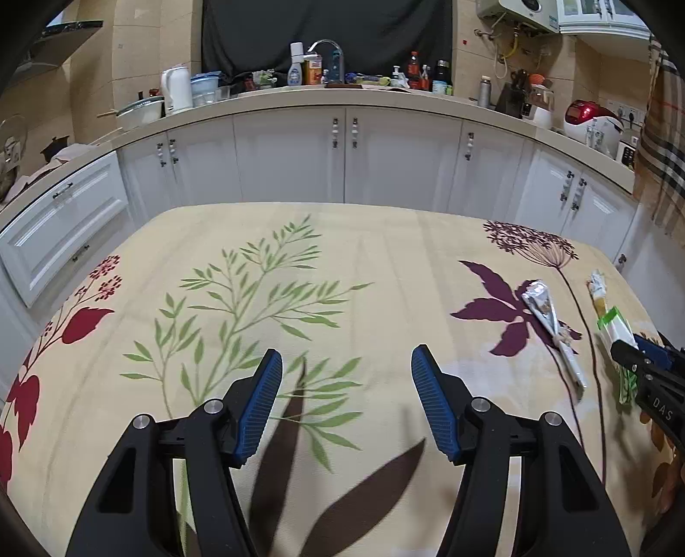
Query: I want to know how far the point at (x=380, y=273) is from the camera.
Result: The depth is 23.4 cm.
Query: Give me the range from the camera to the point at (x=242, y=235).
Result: Close to 28.9 cm.
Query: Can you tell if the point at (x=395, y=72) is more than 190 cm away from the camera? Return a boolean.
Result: False
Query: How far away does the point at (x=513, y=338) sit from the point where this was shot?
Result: It's about 17.4 cm away.
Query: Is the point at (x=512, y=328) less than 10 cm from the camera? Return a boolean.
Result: False
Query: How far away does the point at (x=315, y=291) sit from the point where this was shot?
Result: 21.5 cm from the camera.
